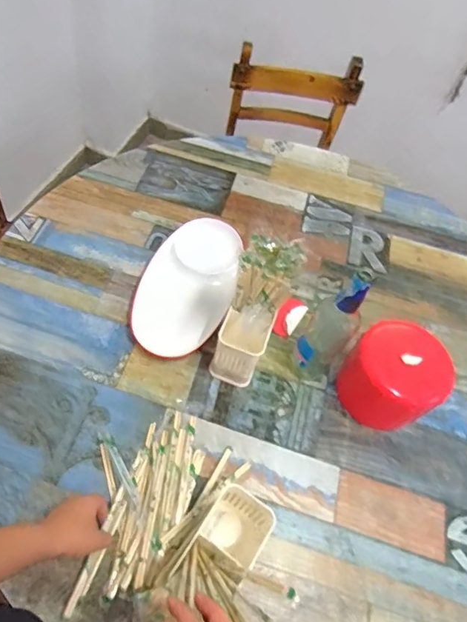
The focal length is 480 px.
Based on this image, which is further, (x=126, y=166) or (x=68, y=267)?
(x=126, y=166)

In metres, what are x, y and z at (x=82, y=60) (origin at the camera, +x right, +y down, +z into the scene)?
(-0.626, -1.039, 1.865)

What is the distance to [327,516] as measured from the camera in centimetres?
77.3

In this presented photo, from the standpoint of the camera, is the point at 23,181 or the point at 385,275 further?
the point at 23,181

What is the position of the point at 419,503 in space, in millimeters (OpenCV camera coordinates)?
(286, 299, 808)

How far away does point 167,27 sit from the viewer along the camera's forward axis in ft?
6.010

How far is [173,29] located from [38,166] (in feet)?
2.835

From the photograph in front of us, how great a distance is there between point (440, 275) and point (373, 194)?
0.261 metres

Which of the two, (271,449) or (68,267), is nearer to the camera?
(271,449)

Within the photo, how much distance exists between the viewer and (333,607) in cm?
71.0

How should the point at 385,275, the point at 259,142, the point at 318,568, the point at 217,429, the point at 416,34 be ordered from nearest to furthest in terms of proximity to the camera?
1. the point at 318,568
2. the point at 217,429
3. the point at 385,275
4. the point at 259,142
5. the point at 416,34

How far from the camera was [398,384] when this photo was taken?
77.3cm

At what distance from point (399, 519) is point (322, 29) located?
1786 millimetres

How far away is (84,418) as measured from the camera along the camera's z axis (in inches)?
30.65

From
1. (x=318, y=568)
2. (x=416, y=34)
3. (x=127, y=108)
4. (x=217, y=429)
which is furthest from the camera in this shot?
(x=127, y=108)

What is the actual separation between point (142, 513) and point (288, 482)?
237 mm

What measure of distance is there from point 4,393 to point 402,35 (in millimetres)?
1813

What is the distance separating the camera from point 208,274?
3.149 ft

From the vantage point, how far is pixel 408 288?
1.047m

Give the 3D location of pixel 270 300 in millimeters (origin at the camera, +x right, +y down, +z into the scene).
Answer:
(54, -20, 748)

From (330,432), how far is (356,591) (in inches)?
8.94

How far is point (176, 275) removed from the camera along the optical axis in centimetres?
94.3

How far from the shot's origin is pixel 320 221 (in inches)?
44.02
